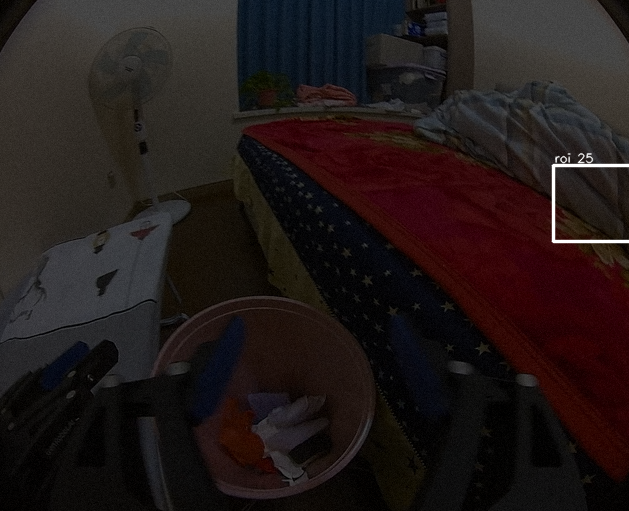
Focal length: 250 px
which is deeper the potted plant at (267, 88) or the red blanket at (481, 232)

From the camera's viewpoint, the farther of the potted plant at (267, 88) and the red blanket at (481, 232) is the potted plant.

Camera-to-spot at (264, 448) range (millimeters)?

From where the picture was taken, the spot at (264, 448) is about 301 mm away.

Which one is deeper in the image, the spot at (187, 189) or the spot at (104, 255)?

Of the pair the spot at (104, 255) and the spot at (187, 189), the one farther out is the spot at (187, 189).

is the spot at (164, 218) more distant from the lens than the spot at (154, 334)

Yep.

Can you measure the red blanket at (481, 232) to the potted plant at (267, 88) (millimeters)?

As the crow flies, the red blanket at (481, 232) to the potted plant at (267, 88) is 1763 mm.

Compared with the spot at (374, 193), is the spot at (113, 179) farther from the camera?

Yep.

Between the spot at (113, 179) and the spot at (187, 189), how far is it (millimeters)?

The 3D distance between the spot at (187, 189) and the spot at (113, 179) comes to 518 mm.

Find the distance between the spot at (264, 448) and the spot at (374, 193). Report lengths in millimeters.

Going straight from the spot at (264, 448) to the spot at (374, 193) covers 399 mm.

